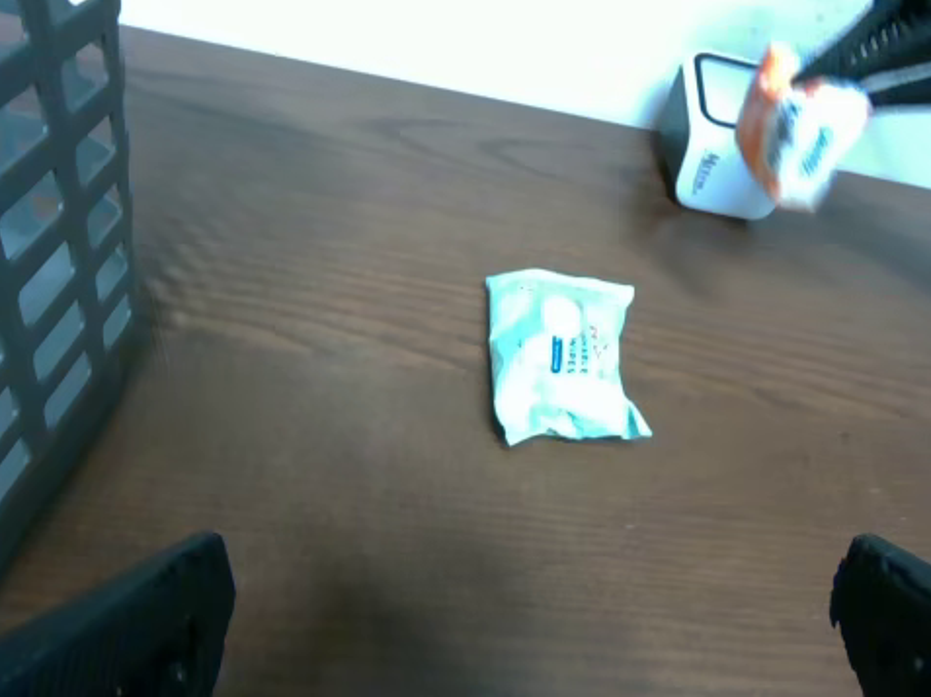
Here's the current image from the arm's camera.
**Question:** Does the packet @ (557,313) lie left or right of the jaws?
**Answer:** right

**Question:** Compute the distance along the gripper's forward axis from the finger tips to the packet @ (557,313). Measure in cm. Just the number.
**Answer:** 22.2

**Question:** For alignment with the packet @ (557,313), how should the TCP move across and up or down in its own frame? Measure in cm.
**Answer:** right: 1.4 / down: 5.3

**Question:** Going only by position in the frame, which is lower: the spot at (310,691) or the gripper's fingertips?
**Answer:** the spot at (310,691)

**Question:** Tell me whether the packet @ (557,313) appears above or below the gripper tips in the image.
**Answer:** above

